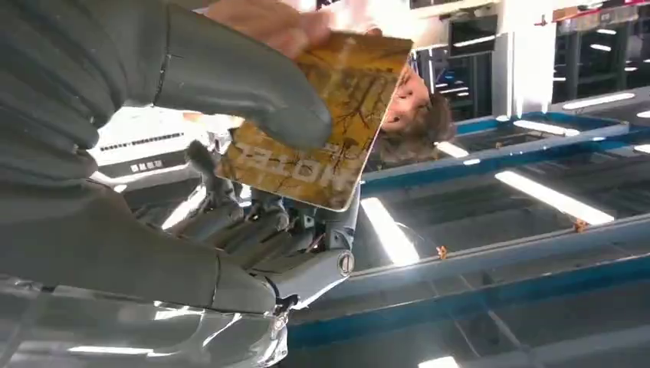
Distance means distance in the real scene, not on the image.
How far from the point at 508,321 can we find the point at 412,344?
687 millimetres

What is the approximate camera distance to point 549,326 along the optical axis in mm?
2193

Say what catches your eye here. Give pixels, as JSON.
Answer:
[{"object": "card", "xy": [349, 115]}]

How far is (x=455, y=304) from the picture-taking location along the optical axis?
2.361 meters

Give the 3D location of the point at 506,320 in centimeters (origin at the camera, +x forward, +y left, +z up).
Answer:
(230.1, -126.3, -94.2)

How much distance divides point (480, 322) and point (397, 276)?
67.1 centimetres

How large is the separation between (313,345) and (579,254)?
223.8 cm

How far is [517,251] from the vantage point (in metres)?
2.636

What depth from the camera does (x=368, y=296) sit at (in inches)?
107.27

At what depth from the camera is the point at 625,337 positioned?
2.020m

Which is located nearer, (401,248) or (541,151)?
(401,248)

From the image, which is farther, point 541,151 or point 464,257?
point 541,151

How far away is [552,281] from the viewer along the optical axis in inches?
92.22

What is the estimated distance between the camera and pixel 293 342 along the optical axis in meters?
2.412

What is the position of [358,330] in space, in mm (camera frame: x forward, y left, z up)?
(2396, -236, -1042)

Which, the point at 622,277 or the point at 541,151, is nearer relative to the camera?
the point at 622,277

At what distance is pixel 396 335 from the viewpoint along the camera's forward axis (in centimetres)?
239.1

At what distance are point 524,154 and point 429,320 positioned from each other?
120.62 inches
